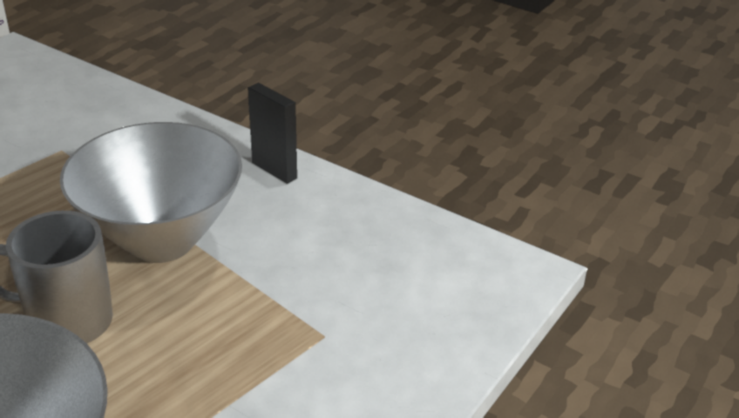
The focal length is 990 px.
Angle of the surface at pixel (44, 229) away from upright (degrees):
0 deg
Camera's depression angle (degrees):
37 deg
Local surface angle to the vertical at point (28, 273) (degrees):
0 deg
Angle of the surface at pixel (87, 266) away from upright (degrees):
0 deg
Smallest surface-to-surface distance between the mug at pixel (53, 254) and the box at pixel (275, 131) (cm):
25.0 centimeters
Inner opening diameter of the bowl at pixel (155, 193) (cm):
16.7 centimeters
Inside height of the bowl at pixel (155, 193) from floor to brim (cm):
8.6 centimeters
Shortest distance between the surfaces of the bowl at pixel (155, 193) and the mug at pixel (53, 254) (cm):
0.5 centimeters
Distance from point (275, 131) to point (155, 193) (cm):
14.5 centimeters
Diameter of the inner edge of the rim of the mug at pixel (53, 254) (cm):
7.0 centimeters
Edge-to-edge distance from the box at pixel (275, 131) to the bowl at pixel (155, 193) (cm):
7.5 centimeters
